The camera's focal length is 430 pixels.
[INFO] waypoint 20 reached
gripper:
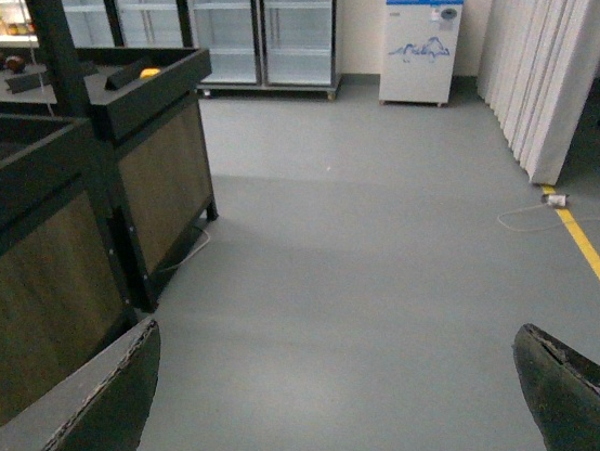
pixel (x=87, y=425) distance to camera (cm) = 7.0
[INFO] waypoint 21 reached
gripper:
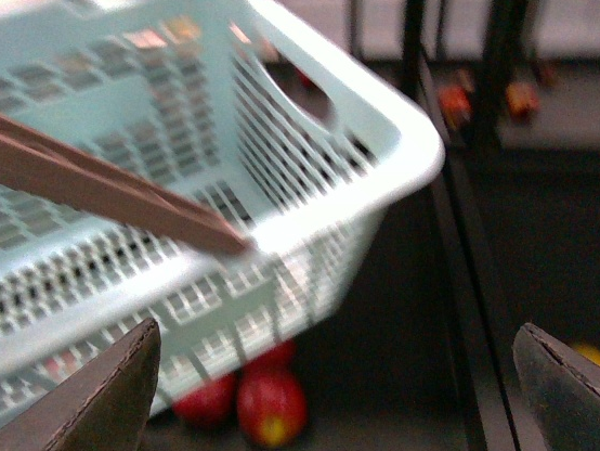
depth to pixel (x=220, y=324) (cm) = 28.8
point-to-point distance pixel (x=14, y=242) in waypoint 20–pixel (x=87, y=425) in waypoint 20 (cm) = 94.8
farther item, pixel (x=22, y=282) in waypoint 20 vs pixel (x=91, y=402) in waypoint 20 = pixel (x=22, y=282) in waypoint 20
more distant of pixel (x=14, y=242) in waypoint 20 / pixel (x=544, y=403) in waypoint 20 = pixel (x=14, y=242) in waypoint 20
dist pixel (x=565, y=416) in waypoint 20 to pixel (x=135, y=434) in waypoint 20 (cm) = 8.5
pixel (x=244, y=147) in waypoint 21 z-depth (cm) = 45.3
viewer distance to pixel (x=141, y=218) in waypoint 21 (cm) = 14.7
